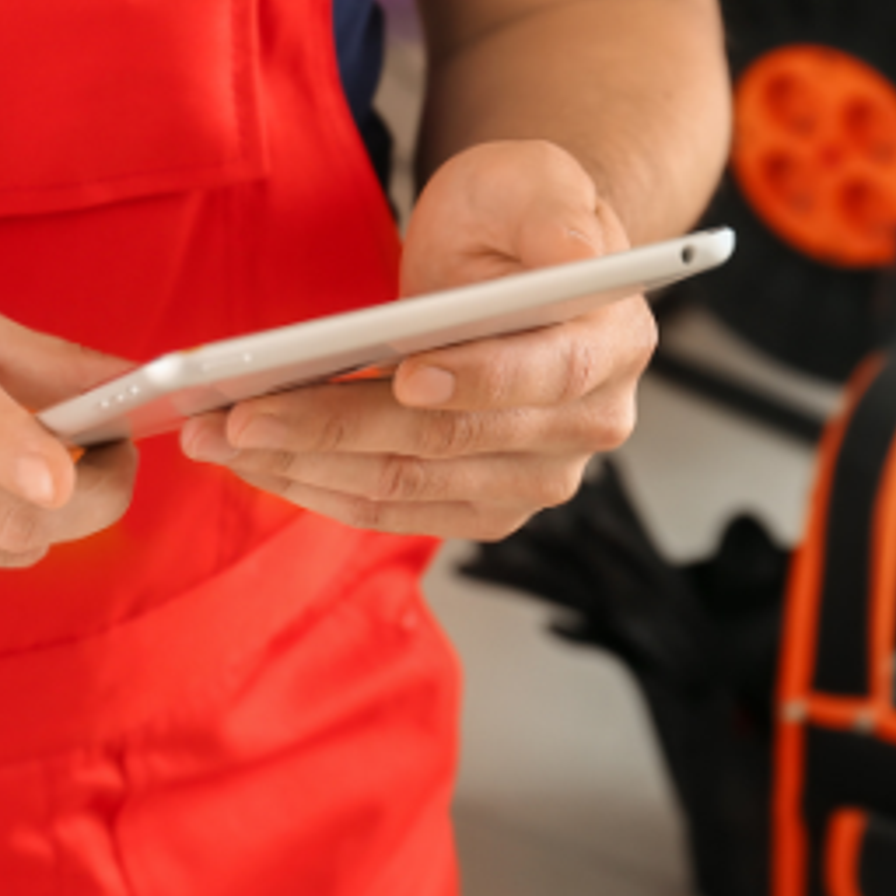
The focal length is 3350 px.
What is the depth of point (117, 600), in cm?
111.6
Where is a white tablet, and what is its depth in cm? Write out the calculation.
Position in the image: (369, 337)
Opposite edges: (40, 421), (726, 246)
Size in the image = √((726 - 40)² + (421 - 246)²) = 708 px
Physical size ≈ 19.5 cm
Distance = focal length · physical size / size in the image = 3350 · 19.5 / 708 = 92.3 cm
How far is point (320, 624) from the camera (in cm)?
117.6
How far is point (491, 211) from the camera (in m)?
1.029
